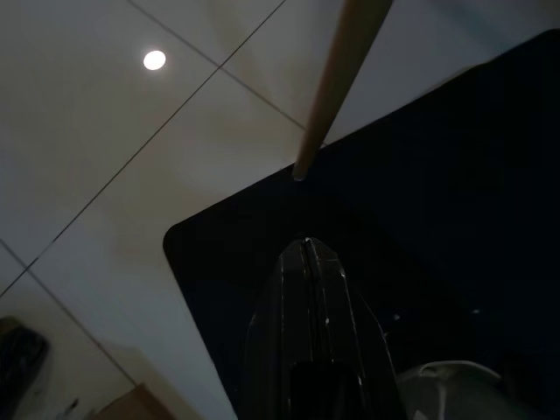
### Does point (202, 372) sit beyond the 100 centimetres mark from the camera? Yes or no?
no

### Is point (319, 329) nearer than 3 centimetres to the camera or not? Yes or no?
no

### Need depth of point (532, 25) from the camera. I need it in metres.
about 0.818 metres

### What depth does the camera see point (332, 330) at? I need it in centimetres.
about 7.4 centimetres

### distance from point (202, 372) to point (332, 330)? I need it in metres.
about 0.644 metres

